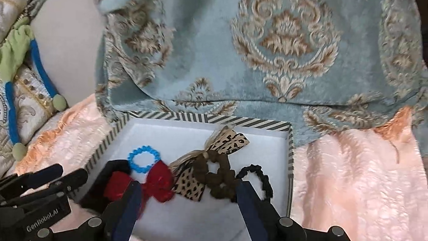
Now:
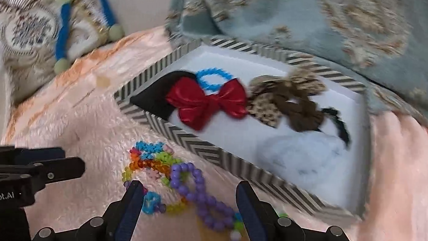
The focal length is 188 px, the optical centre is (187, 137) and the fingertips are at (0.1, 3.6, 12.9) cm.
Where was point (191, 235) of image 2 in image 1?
out of view
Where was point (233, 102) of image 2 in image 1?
[159, 187]
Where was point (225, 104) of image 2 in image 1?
[154, 189]
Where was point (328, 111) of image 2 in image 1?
[249, 169]
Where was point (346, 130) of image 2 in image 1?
[269, 184]
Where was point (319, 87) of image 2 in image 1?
[239, 144]
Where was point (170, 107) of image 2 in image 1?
[111, 200]
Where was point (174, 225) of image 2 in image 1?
out of view
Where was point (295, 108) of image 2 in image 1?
[215, 179]
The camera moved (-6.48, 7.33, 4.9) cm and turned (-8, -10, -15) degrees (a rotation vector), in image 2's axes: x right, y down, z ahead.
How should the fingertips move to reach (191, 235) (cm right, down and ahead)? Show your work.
In image 1: out of view, so can't triangulate
Estimated depth ≈ 14.7 cm
Right of the camera ≈ 0.4 cm
Down from the camera ≈ 8.5 cm
Offset = (right, down, depth) − fingertips = (0.4, 8.5, 14.7) − (0.1, 3.6, 12.9) = (0.3, 4.9, 1.8) cm
Is that point where the fingertips would close? no
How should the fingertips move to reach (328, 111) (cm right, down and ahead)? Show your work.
In image 1: (249, 169)
Lens distortion: too large to triangulate
Estimated depth ≈ 19.6 cm
Right of the camera ≈ 18.8 cm
Down from the camera ≈ -3.4 cm
Offset = (right, down, depth) − fingertips = (18.8, -3.4, 19.6) − (0.1, 3.6, 12.9) = (18.7, -7.0, 6.7) cm
Is that point where the fingertips would close? no
